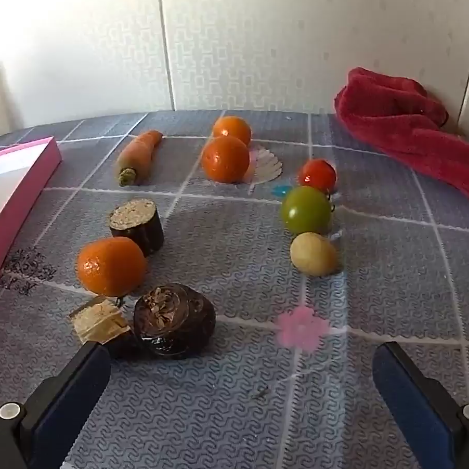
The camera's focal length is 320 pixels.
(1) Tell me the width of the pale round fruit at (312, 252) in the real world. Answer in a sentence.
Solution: To grasp the pale round fruit at (312, 252), the gripper must open about 2.8 cm.
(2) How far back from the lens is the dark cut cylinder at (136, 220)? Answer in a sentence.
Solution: The estimated depth of the dark cut cylinder at (136, 220) from the camera is 19.7 cm.
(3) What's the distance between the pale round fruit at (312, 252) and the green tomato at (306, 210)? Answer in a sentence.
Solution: The direct distance between the pale round fruit at (312, 252) and the green tomato at (306, 210) works out to 3.3 cm.
